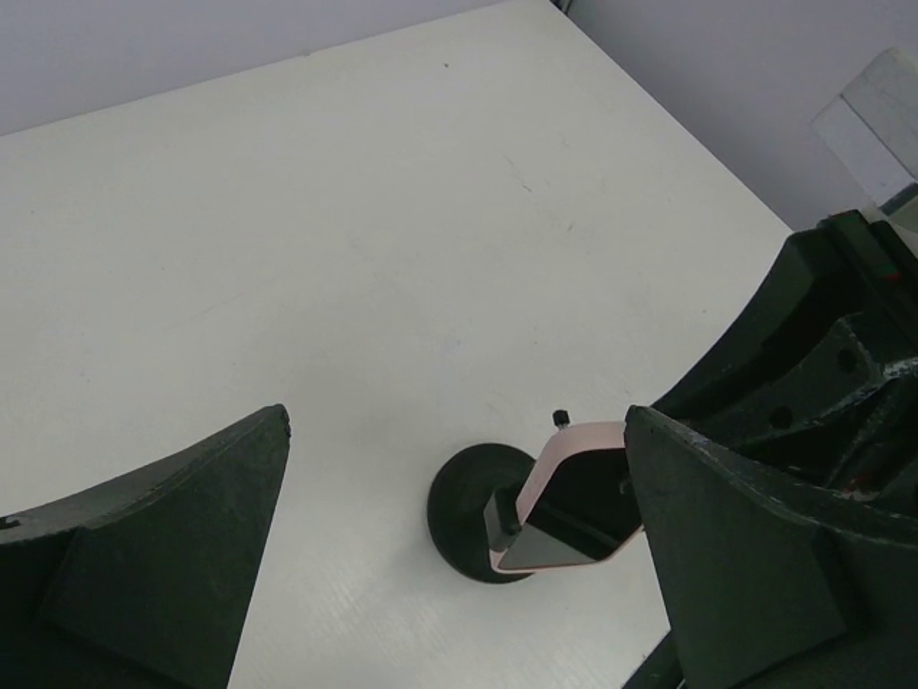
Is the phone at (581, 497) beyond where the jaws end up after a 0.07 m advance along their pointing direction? no
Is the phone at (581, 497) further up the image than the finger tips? no
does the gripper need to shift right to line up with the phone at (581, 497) yes
